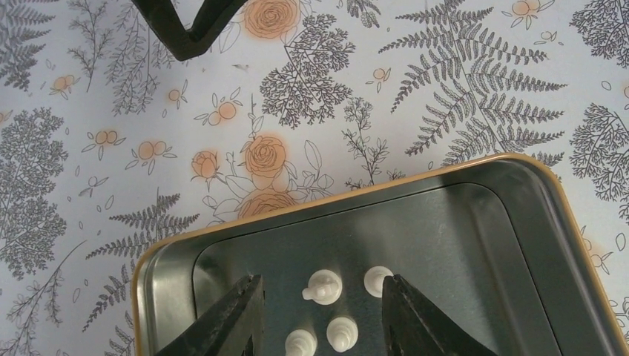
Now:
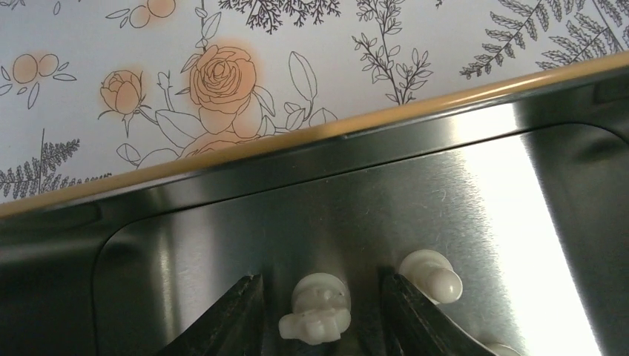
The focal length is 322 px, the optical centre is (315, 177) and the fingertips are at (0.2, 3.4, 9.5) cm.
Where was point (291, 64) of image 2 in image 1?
[306, 148]
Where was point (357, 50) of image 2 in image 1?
[344, 139]
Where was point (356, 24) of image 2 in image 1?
[344, 123]
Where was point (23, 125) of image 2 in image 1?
[145, 185]
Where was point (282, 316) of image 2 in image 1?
[303, 289]
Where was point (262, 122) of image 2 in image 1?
[289, 183]
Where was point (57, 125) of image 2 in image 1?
[166, 184]
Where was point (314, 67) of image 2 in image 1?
[320, 149]
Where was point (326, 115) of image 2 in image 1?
[327, 178]
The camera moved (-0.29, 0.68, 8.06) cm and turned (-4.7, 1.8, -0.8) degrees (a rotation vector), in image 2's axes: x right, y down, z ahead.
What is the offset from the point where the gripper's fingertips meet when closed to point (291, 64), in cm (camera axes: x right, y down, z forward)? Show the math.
In image 1: (306, 148)
Lens distortion: small
With the camera's turn undone = (306, 148) rotated by (4.7, -1.8, 0.8) degrees = (296, 121)
Disparity in y = 121 - 64 = 57 px
Pixels from centre = 121 - 177 = -56 px
Depth = (focal length * move down - pixels from centre * move ahead) / disparity = (322 * 0.68 - (-56) * 8.06) / 57 = (218.96 - (-451.36)) / 57 = 670.32 / 57 = 11.8 cm
Right of the camera = (x - centre x) * depth / focal length = (291 - 315) * 11.8 / 322 = -0.9 cm
Down from the camera = (y - centre y) * depth / focal length = (64 - 177) * 11.8 / 322 = -4.1 cm
Offset = (right, down, depth) - fingertips = (-0.9, -4.1, 11.8) - (0.2, 3.4, 9.5) = (-1.1, -7.5, 2.3) cm
Is that point where the fingertips would close? no
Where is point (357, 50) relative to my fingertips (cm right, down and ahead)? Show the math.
In image 1: (344, 139)
Lens distortion: small
With the camera's turn undone = (344, 139) rotated by (4.7, -1.8, 0.8) degrees = (335, 112)
Disparity in y = 112 - 50 = 62 px
Pixels from centre = 112 - 177 = -65 px
Depth = (focal length * move down - pixels from centre * move ahead) / disparity = (322 * 0.68 - (-65) * 8.06) / 62 = (218.96 - (-523.9)) / 62 = 742.86 / 62 = 12.0 cm
Right of the camera = (x - centre x) * depth / focal length = (357 - 315) * 12.0 / 322 = 1.6 cm
Down from the camera = (y - centre y) * depth / focal length = (50 - 177) * 12.0 / 322 = -4.7 cm
Offset = (right, down, depth) - fingertips = (1.6, -4.7, 12.0) - (0.2, 3.4, 9.5) = (1.4, -8.1, 2.5) cm
Is that point where the fingertips would close? no
